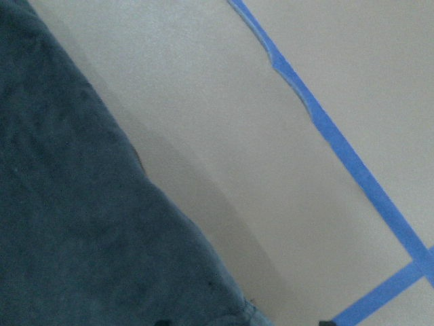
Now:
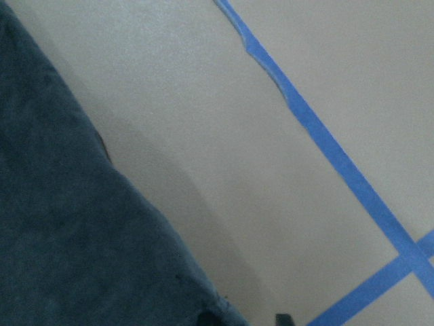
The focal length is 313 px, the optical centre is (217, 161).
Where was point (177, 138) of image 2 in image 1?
[207, 151]
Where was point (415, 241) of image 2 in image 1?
[427, 248]
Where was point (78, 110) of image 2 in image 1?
[115, 125]
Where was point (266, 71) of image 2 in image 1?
[291, 87]
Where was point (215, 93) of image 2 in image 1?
[242, 108]
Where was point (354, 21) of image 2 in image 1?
[376, 38]
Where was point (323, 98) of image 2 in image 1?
[344, 114]
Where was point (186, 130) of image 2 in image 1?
[216, 143]
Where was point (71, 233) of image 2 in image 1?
[112, 240]
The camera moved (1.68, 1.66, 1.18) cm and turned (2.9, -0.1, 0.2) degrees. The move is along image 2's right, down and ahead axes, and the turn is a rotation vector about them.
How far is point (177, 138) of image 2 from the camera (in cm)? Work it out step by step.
Same point in image 1: (207, 151)
Lens distortion: small
Corrected for the turn = (207, 151) rotated by (-2.9, 0.1, -0.2) degrees = (208, 167)
Parallax in x = 208 - 177 = 31 px
Pixels from centre = 208 - 217 = -9 px
Depth = (focal length * move right - pixels from centre * move ahead) / parallax = (313 * 1.68 - (-9) * 1.18) / 31 = (525.84 - (-10.62)) / 31 = 536.46 / 31 = 17.3 cm
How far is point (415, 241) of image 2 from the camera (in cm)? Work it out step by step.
Same point in image 1: (427, 248)
Lens distortion: small
Corrected for the turn = (427, 248) rotated by (-2.9, 0.1, -0.2) degrees = (431, 265)
Parallax in y = 265 - 241 = 24 px
Pixels from centre = 265 - 161 = 104 px
Depth = (focal length * move down - pixels from centre * move ahead) / parallax = (313 * 1.66 - 104 * 1.18) / 24 = (519.58 - 122.72) / 24 = 396.86 / 24 = 16.5 cm
